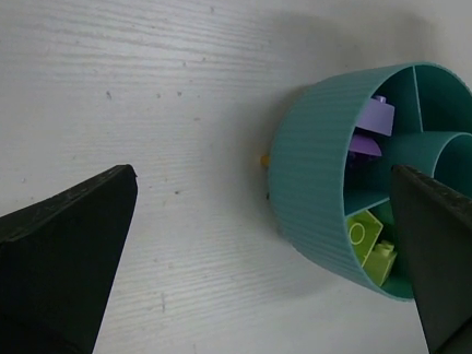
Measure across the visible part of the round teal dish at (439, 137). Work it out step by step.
Actual size ≈ 15.2 cm
Edge pixels: (308, 257), (453, 74)
Size in pixels = √((453 - 308)² + (257 - 74)²) = 233 px
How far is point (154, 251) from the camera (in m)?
0.264
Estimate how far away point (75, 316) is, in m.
0.107
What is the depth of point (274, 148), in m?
0.284
